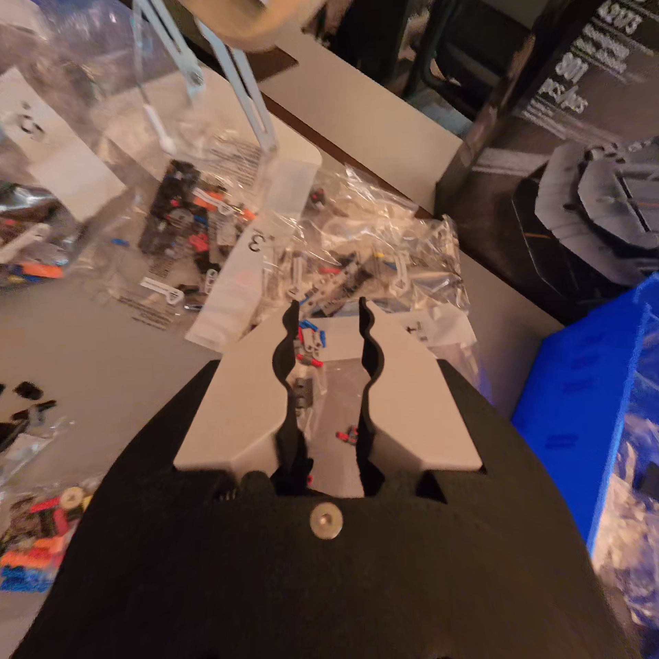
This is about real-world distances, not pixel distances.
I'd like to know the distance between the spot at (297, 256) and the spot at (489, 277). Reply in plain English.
roughly 216 mm
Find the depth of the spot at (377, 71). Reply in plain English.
1645 mm from the camera.
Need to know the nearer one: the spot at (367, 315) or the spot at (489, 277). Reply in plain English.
That would be the spot at (367, 315).
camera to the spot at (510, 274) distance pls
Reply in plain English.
Maybe 308 mm.
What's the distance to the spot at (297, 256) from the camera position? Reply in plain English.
About 263 mm.
